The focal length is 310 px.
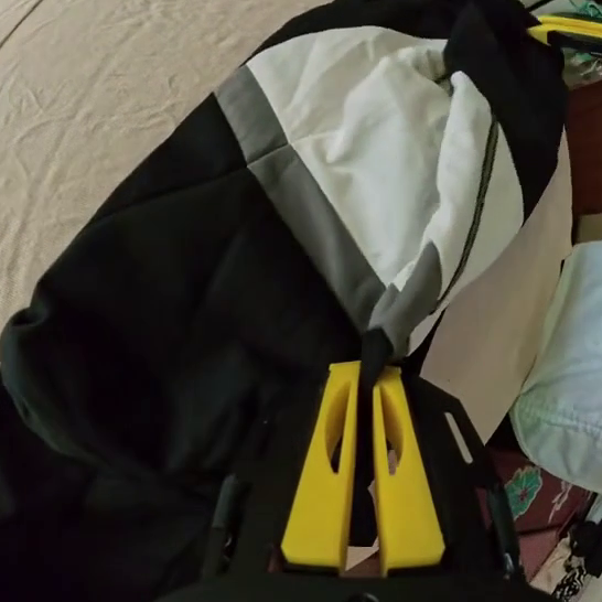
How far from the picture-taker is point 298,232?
0.777 ft

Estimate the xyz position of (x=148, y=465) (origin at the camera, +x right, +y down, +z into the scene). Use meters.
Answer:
(-0.127, 0.121, 0.210)

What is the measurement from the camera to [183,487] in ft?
0.699

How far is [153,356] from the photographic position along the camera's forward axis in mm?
223

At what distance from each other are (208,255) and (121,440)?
156mm

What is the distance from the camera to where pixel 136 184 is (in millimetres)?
224

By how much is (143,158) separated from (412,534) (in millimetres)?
310

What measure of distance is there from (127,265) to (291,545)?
0.220 m

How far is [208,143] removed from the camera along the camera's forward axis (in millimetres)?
237

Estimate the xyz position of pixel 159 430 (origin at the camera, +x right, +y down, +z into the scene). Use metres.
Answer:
(-0.115, 0.093, 0.218)

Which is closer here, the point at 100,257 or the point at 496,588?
the point at 496,588

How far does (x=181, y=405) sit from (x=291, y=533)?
19.2cm

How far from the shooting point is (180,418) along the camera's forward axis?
221 mm

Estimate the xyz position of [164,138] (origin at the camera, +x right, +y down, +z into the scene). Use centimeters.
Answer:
(-12.3, -14.5, 25.0)

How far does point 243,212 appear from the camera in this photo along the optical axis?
0.238 m

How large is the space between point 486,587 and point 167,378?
0.237 m

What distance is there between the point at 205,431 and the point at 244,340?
7.6 centimetres

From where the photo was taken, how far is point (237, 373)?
230mm

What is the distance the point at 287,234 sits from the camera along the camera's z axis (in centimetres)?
23.8

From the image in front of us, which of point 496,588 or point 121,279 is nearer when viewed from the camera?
point 496,588

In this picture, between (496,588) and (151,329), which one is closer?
(496,588)
